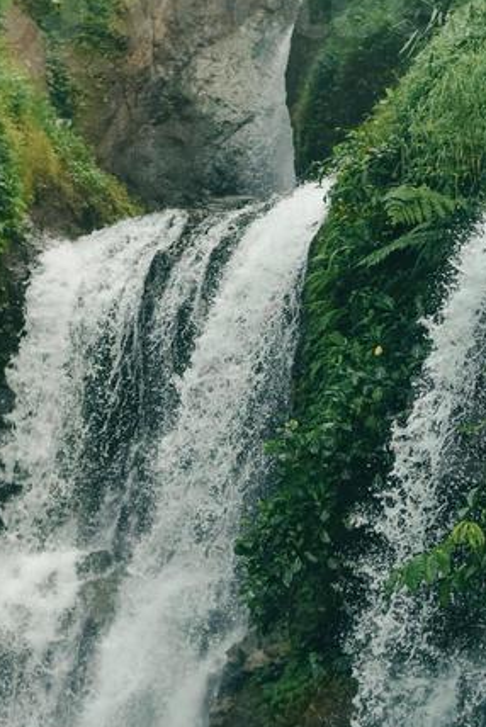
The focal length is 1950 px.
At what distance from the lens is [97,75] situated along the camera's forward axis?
86.9 ft

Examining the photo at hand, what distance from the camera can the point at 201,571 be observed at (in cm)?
1712

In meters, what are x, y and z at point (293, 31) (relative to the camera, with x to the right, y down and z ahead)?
(0.66, -4.35, 25.81)

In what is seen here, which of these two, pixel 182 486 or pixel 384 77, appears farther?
pixel 384 77

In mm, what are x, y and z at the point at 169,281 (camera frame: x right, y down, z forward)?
(-728, -813, 19422)

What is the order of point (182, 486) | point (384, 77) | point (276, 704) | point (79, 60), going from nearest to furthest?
point (276, 704)
point (182, 486)
point (384, 77)
point (79, 60)

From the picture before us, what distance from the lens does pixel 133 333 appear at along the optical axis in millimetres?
19262

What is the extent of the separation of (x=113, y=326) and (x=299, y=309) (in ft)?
7.70

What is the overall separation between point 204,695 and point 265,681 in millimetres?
946

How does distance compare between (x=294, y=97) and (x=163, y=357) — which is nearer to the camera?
(x=163, y=357)

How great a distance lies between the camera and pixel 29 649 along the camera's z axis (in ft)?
57.2

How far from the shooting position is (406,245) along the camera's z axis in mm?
15776

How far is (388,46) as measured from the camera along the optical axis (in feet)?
72.8

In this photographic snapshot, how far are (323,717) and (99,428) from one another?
5.31 m

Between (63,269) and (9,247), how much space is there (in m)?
0.60

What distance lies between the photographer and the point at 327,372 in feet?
52.0

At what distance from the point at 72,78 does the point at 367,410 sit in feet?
40.0

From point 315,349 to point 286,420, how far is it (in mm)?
803

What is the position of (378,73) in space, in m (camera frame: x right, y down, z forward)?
(1.54, -3.30, 22.35)

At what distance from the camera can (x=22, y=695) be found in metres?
17.2

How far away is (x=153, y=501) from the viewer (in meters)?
18.1

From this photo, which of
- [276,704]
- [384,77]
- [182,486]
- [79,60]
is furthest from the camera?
[79,60]

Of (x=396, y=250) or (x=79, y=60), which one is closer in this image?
(x=396, y=250)
